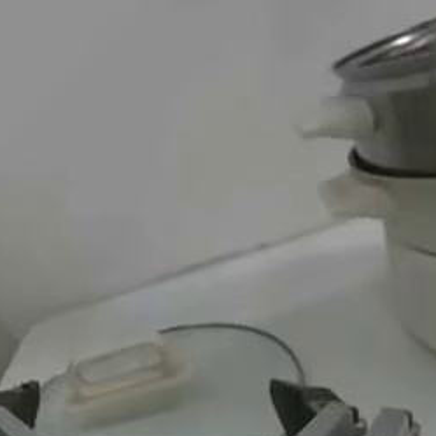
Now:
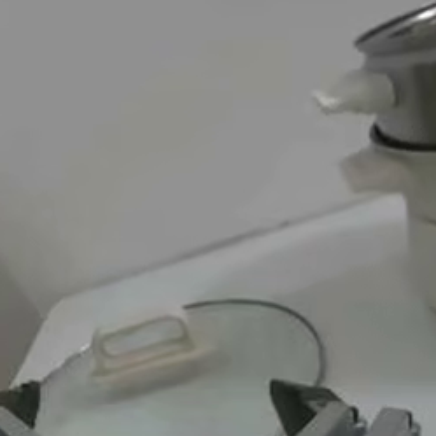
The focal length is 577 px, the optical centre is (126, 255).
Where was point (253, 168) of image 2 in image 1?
[231, 190]
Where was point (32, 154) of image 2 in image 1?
[8, 175]
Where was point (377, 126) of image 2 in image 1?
[355, 152]
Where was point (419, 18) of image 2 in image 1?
[396, 43]
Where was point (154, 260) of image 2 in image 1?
[132, 281]
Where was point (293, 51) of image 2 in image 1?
[270, 74]
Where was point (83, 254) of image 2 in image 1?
[59, 276]
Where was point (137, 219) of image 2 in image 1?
[115, 241]
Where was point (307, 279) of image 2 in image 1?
[286, 302]
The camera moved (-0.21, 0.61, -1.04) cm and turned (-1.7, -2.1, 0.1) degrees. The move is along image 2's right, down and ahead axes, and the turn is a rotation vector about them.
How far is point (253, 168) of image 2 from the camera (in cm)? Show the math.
In image 1: (231, 190)
Lens distortion: small
Without the rotation = (231, 190) rotated by (1.7, 2.1, -0.1) degrees = (253, 172)
Shift in y = 172 - 168 = 4 px, too small to triangulate
Depth by eye ~ 74.4 cm
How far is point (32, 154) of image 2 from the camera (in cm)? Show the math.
In image 1: (8, 175)
Lens distortion: small
Without the rotation = (8, 175) rotated by (1.7, 2.1, -0.1) degrees = (29, 158)
Shift in y = 158 - 154 = 4 px, too small to triangulate
Depth by eye ~ 76.7 cm
